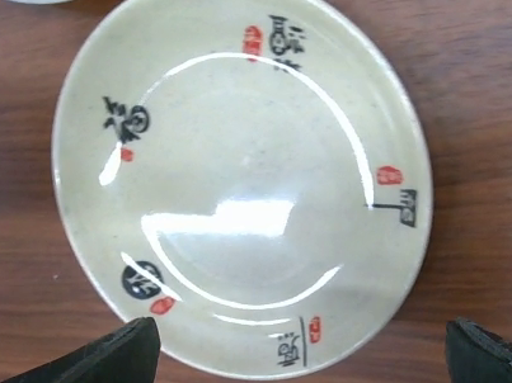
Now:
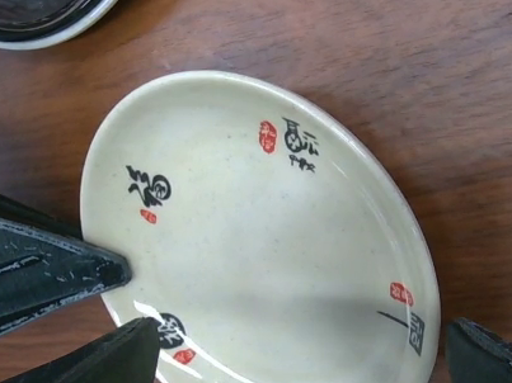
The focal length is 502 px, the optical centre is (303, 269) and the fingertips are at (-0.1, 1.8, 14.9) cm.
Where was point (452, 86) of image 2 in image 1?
[492, 77]
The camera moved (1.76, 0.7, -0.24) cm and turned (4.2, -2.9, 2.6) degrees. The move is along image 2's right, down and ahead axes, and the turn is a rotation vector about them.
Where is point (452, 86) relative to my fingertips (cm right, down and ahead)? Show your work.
Same point in image 1: (492, 77)
Lens distortion: small
Corrected for the turn = (492, 77) rotated by (-4.2, 2.9, -2.6) degrees = (508, 106)
Parallax in x = 508 - 452 = 56 px
Pixels from centre = 508 - 303 = 205 px
Depth = (focal length * move right - pixels from centre * move ahead) / parallax = (502 * 1.76 - 205 * (-0.24)) / 56 = (883.52 - (-49.2)) / 56 = 932.72 / 56 = 16.7 cm
Right of the camera = (x - centre x) * depth / focal length = (452 - 303) * 16.7 / 502 = 5.0 cm
Down from the camera = (y - centre y) * depth / focal length = (86 - 269) * 16.7 / 502 = -6.1 cm
Offset = (right, down, depth) - fingertips = (5.0, -6.1, 16.7) - (-0.1, 1.8, 14.9) = (5.1, -7.9, 1.8) cm
Would closing now pinch that exact spot? no
